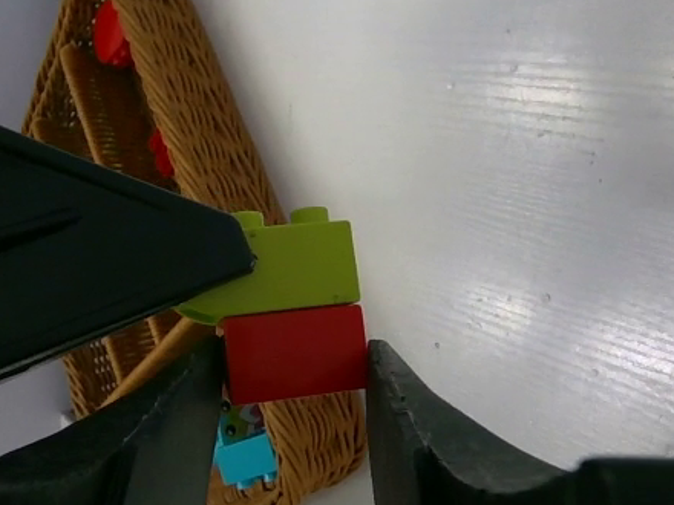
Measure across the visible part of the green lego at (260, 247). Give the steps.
True size ≈ 2.4 cm
Opposite edges: (255, 211), (270, 311)
Size in the image = √((270 - 255)² + (311 - 211)²) = 101 px
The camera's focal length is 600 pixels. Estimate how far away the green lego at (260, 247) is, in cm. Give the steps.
Distance from the camera = focal length × true size / size in the image = 600 × 2.4 / 101 = 14.3 cm
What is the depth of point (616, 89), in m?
0.214
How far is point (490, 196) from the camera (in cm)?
25.9
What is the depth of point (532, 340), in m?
0.252
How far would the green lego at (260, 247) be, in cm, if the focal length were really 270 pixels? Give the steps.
Distance from the camera = focal length × true size / size in the image = 270 × 2.4 / 101 = 6.4 cm
